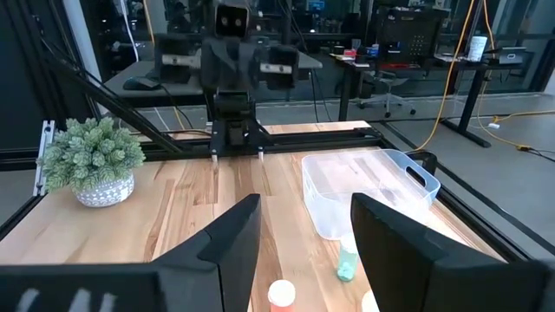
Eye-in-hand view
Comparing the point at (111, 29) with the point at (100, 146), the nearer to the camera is the point at (100, 146).
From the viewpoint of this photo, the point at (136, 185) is 21.2 inches away.
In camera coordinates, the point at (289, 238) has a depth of 16.6 inches.
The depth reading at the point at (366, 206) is 3.5 inches.
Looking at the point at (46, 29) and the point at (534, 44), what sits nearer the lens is the point at (46, 29).
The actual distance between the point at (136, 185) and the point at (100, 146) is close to 5.0 inches.
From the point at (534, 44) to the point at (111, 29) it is 209.6 inches.
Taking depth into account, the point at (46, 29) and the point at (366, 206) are 26.4 inches apart.
